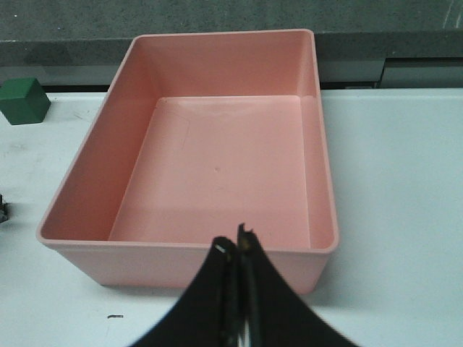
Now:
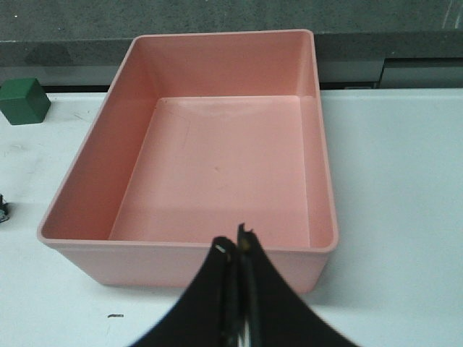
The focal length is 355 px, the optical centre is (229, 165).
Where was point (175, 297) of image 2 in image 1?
[175, 297]
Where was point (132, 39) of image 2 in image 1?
[132, 39]
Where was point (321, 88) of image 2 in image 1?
[322, 88]
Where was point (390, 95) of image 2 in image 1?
[390, 95]
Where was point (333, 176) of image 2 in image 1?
[333, 176]
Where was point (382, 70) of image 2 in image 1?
[382, 70]
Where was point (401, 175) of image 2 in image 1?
[402, 175]
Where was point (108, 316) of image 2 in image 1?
[108, 316]
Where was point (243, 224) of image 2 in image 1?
[243, 224]
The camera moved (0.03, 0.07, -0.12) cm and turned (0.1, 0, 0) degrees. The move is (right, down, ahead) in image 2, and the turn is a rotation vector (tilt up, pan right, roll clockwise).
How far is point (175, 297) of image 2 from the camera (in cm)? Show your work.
Match in image 1: (175, 297)
Lens distortion: small
Corrected for the turn = (175, 297) rotated by (-0.1, 0, 0) degrees = (175, 298)
Parallax in y = 298 - 297 = 1 px, too small to triangulate
Estimated depth ≈ 34.7 cm
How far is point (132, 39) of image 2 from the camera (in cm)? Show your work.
Match in image 1: (132, 39)
Lens distortion: small
Corrected for the turn = (132, 39) rotated by (-0.1, 0, 0) degrees = (132, 40)
Parallax in y = 40 - 39 = 1 px, too small to triangulate
Estimated depth ≈ 50.0 cm
